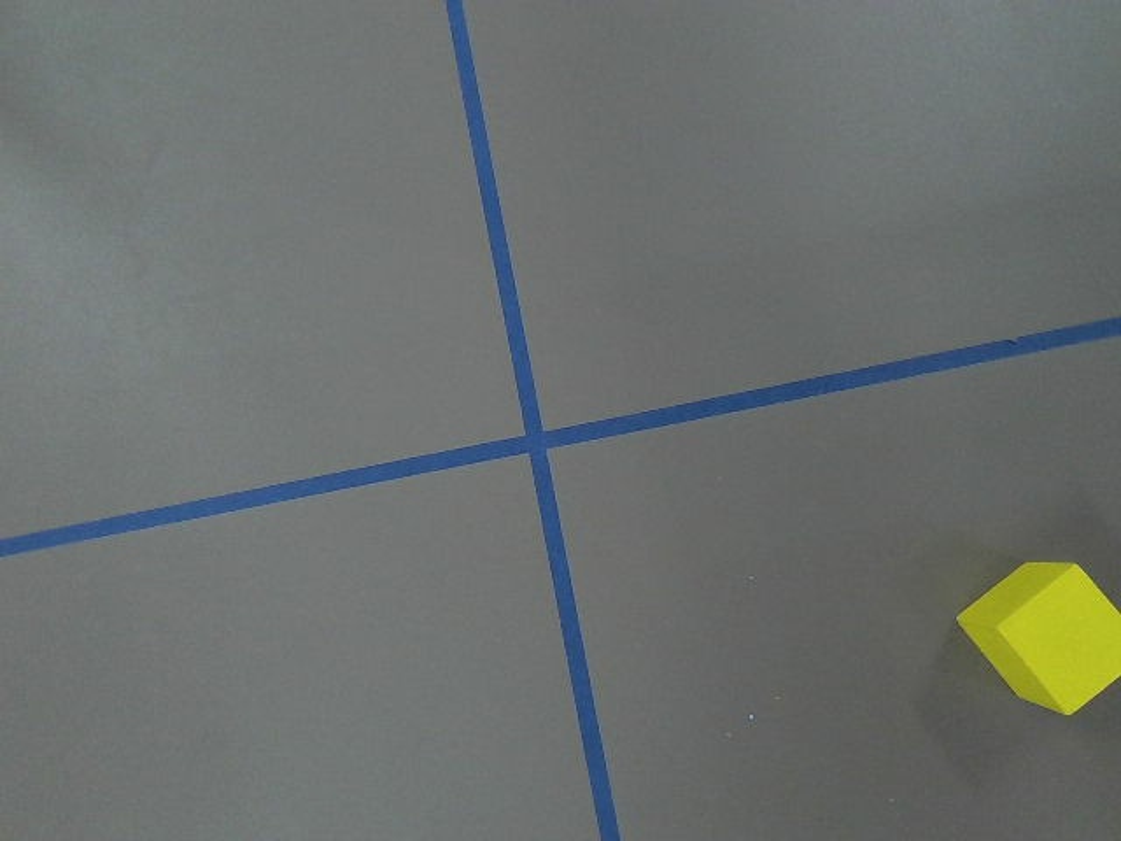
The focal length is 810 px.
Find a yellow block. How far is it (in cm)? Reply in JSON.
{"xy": [1044, 626], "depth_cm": 37.7}
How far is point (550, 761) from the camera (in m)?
0.43
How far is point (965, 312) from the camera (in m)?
0.45
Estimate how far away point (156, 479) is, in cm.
46.3
